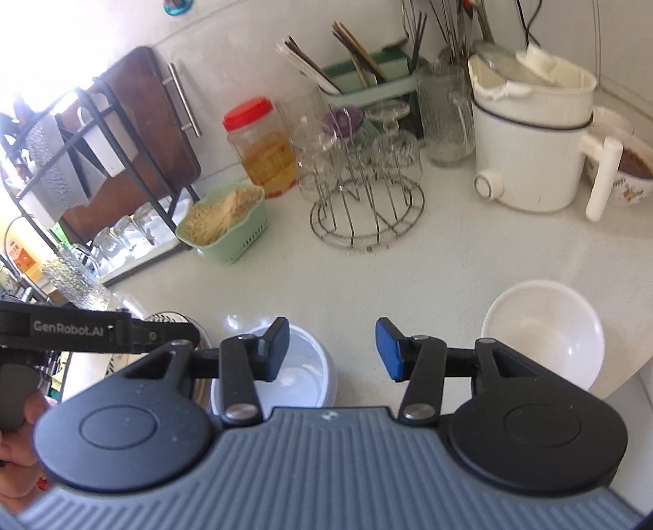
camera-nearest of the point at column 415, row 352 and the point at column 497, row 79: The point at column 415, row 352.
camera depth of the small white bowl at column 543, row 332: 22.9 centimeters.
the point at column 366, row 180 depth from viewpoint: 45.9 centimeters.
